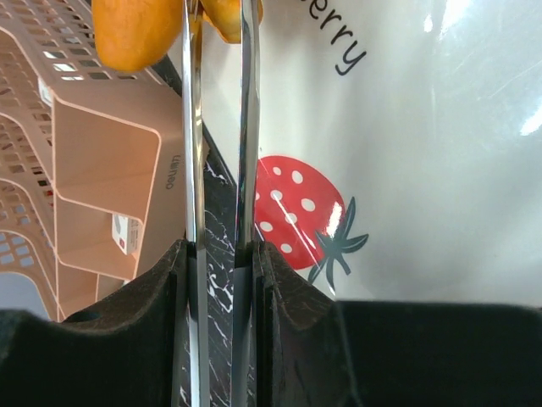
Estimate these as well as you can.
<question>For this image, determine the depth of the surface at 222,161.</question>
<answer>Approximately 9.8 inches.</answer>
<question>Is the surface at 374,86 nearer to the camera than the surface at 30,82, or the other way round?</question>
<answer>The surface at 374,86.</answer>
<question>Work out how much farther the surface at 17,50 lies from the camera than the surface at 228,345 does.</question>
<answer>Approximately 3.5 inches.</answer>
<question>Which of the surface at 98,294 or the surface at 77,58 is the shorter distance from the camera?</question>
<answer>The surface at 77,58.</answer>
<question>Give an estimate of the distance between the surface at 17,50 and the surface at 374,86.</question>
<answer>Approximately 16.8 inches.</answer>
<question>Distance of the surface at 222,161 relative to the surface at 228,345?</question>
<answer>Approximately 6.3 inches.</answer>
